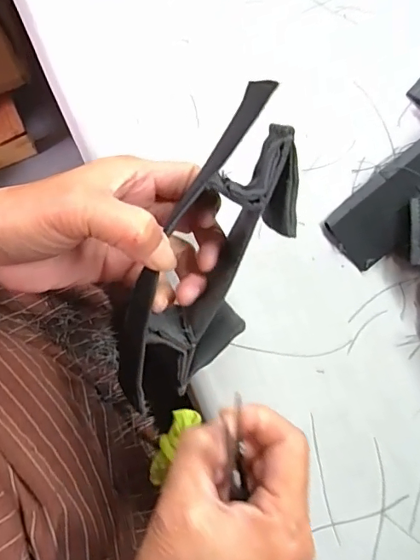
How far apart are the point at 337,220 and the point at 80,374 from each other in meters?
0.221

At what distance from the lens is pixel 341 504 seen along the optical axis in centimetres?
30.7

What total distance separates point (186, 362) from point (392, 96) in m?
0.257

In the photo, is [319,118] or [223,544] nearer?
[223,544]

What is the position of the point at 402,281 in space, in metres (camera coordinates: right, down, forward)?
(0.131, 0.001, 0.333)

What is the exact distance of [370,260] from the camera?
0.331m

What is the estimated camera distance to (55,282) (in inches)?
9.97

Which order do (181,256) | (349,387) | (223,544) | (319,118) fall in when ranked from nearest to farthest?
(223,544)
(181,256)
(349,387)
(319,118)

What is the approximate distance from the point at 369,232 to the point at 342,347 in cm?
8.1

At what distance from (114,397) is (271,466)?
6.96 inches

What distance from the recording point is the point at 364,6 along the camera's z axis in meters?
0.372

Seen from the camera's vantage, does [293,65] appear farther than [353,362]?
Yes

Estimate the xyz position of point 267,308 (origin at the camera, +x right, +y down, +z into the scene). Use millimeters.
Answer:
(38, 19, 326)

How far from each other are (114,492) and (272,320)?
0.170 meters

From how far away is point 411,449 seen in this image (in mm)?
314

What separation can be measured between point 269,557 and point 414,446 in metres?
0.154

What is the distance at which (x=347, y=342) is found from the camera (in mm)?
325

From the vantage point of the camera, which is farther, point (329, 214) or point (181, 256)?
point (329, 214)

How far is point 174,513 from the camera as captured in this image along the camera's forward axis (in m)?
0.205

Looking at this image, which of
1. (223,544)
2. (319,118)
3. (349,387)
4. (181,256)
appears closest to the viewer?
(223,544)

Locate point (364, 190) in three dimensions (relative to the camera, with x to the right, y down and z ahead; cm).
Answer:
(10.7, -6.3, 33.6)

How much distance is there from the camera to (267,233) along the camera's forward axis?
0.329m

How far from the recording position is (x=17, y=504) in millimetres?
261
